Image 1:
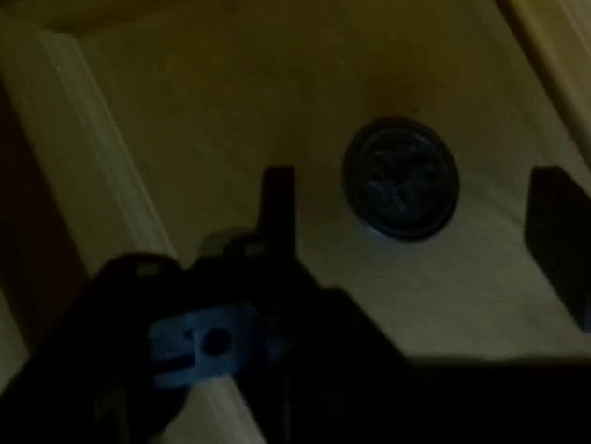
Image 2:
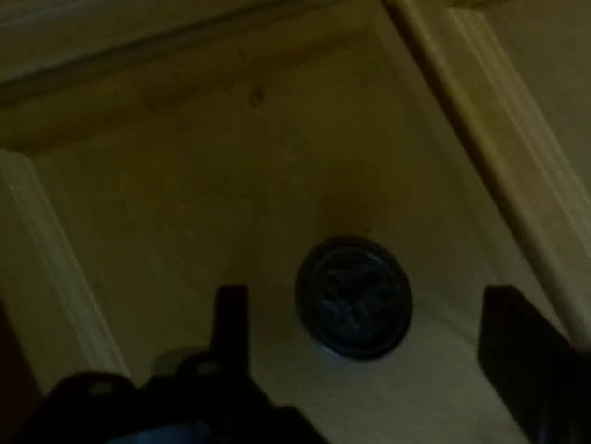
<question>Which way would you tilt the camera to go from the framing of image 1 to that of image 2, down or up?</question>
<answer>up</answer>
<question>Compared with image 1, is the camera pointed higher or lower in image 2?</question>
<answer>higher</answer>
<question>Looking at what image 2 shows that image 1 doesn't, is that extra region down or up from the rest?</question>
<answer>up</answer>
